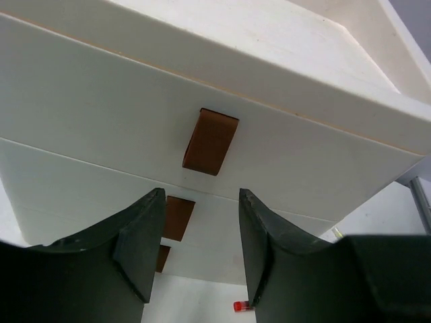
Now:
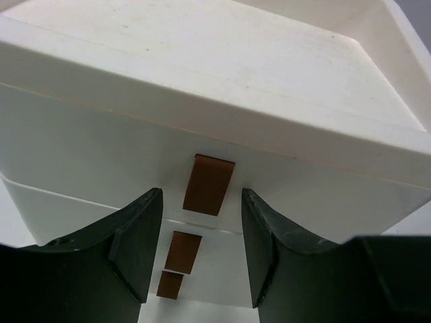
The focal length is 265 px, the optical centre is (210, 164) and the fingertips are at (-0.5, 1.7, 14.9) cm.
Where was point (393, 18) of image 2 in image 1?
[381, 5]
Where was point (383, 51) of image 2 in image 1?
[371, 34]
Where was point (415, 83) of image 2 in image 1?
[400, 61]
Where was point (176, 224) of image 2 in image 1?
[170, 188]
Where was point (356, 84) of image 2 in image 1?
[348, 59]
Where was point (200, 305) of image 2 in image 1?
[184, 282]
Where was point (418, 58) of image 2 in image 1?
[403, 40]
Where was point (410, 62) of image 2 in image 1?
[396, 42]
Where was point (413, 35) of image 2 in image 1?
[399, 22]
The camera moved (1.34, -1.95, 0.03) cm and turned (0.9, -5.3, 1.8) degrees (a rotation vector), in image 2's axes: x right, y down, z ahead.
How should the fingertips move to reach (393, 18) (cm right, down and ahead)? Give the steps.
In image 1: (381, 5)
Lens distortion: small
Without the rotation = (381, 5) rotated by (-0.9, 5.3, -1.8) degrees = (411, -6)
Shift in y = -6 − 18 = -24 px
Pixels from centre = -6 − 164 = -170 px
Depth = (focal length × move down − pixels from centre × move ahead) / shift = (265 × (-1.95) − (-170) × 0.03) / (-24) = (-516.75 − (-5.1)) / (-24) = -511.65 / (-24) = 21.3 cm
Right of the camera ≈ 14.9 cm
Down from the camera ≈ -11.9 cm
Offset = (right, down, depth) − fingertips = (14.9, -11.9, 21.3) − (-0.5, 1.7, 14.9) = (15.4, -13.6, 6.4) cm
Between the fingers? no
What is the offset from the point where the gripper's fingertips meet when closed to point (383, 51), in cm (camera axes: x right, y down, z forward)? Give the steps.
In image 1: (371, 34)
Lens distortion: small
Without the rotation = (371, 34) rotated by (-0.9, 5.3, -1.8) degrees = (401, 25)
Shift in y = 25 − 51 = -26 px
Pixels from centre = 25 − 164 = -139 px
Depth = (focal length × move down − pixels from centre × move ahead) / shift = (265 × (-1.95) − (-139) × 0.03) / (-26) = (-516.75 − (-4.17)) / (-26) = -512.58 / (-26) = 19.7 cm
Right of the camera ≈ 13.0 cm
Down from the camera ≈ -8.5 cm
Offset = (right, down, depth) − fingertips = (13.0, -8.5, 19.7) − (-0.5, 1.7, 14.9) = (13.5, -10.2, 4.8) cm
Between the fingers? no
